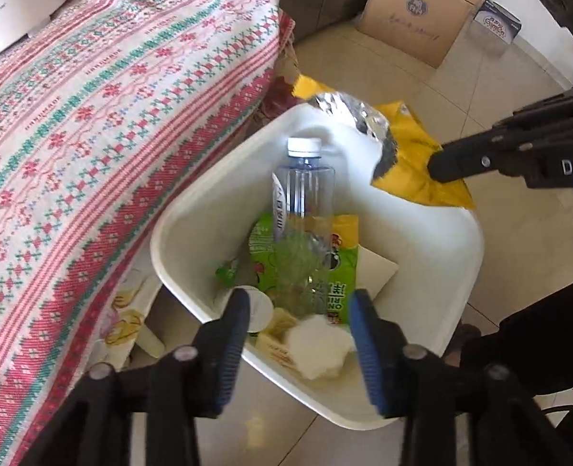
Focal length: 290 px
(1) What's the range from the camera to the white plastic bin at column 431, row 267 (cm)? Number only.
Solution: 29
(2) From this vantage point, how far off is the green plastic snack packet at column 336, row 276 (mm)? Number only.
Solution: 344
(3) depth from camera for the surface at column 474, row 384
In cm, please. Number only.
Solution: 6
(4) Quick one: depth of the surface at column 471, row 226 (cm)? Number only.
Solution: 23
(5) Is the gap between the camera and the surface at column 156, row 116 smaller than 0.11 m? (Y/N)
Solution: N
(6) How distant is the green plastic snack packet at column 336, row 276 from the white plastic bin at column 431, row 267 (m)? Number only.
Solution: 0.11
